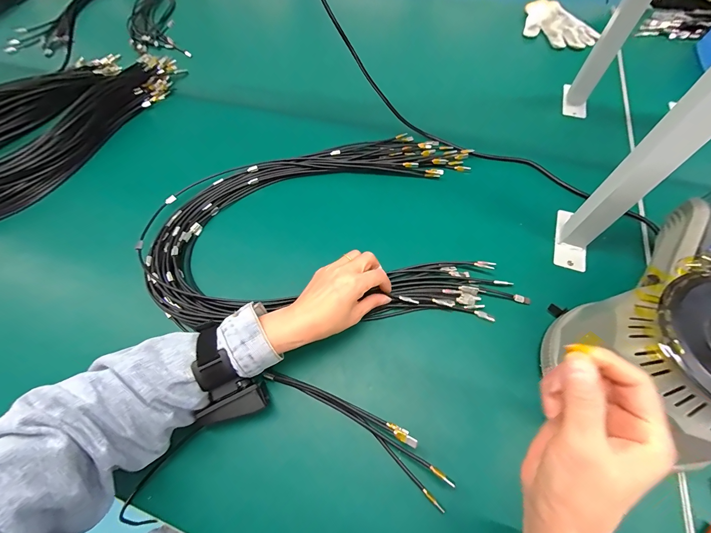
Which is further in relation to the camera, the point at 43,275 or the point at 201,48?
the point at 201,48

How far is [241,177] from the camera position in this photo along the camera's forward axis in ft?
1.67

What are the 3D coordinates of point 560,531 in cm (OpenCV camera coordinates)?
(12.4, 16.0, 18.0)

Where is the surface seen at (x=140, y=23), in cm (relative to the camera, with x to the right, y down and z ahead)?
(-63.0, -71.1, 87.4)

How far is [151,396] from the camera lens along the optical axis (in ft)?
0.89

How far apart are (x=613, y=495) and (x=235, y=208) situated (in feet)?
1.77

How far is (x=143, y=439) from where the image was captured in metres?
0.28

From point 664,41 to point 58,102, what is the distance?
4.451 ft

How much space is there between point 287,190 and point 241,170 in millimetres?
83

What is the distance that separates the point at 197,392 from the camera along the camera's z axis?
29.6cm

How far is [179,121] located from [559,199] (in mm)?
787

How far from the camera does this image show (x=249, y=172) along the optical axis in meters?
0.51

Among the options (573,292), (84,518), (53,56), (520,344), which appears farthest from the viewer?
(53,56)

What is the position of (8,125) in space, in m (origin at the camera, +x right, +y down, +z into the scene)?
(-0.719, -0.291, 0.619)

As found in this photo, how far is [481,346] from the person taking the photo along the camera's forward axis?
0.35m

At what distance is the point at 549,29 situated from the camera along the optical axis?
703 mm

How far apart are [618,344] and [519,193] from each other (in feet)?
0.96

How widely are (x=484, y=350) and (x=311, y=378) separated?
20.6cm

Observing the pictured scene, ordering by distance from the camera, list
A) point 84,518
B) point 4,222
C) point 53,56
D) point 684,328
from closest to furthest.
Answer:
1. point 684,328
2. point 84,518
3. point 4,222
4. point 53,56

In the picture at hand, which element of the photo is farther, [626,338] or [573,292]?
[573,292]

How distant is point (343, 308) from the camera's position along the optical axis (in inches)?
12.57

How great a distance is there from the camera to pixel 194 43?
82.4 centimetres

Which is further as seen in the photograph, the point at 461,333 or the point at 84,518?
the point at 461,333
